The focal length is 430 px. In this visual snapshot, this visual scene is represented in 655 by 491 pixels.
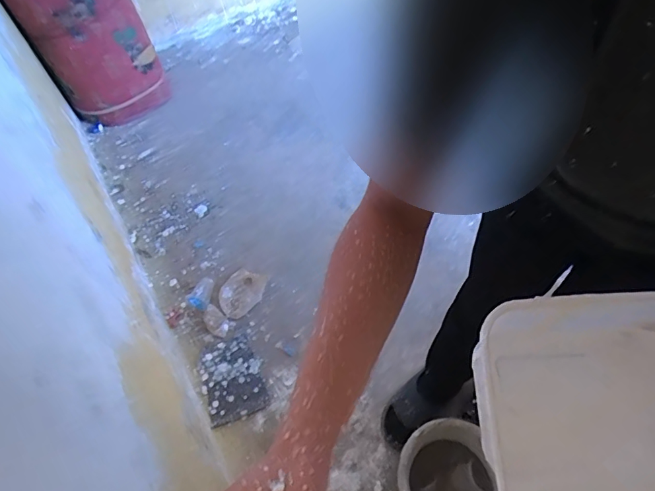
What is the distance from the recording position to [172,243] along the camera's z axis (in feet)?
4.706

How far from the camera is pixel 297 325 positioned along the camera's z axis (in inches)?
50.77

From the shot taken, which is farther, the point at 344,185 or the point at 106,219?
the point at 344,185

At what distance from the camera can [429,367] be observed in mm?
1118

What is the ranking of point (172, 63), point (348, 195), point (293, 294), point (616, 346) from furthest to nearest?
1. point (172, 63)
2. point (348, 195)
3. point (293, 294)
4. point (616, 346)

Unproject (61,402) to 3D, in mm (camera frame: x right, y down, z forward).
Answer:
(-997, 587, 1622)

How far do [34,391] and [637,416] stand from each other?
182.4 centimetres

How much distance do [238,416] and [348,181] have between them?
2.805ft

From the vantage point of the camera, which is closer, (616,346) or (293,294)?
(616,346)

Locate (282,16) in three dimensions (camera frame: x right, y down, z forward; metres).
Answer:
(-0.226, -1.146, 2.165)

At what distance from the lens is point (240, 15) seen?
209.2 cm

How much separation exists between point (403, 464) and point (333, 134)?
1180 millimetres

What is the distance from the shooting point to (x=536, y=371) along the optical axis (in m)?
0.281

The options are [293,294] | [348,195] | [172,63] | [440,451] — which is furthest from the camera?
[172,63]

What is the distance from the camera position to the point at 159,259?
1.401m

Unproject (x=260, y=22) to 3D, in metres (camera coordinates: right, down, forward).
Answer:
(-0.329, -1.094, 2.128)

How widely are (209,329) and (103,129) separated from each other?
0.943 meters

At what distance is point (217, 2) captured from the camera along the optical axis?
198.1cm

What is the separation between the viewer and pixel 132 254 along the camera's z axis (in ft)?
4.516

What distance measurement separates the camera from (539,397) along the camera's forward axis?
0.277m

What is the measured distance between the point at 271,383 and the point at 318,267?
391mm

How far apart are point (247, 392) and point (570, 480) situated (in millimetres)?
1034

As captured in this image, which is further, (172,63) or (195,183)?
(172,63)
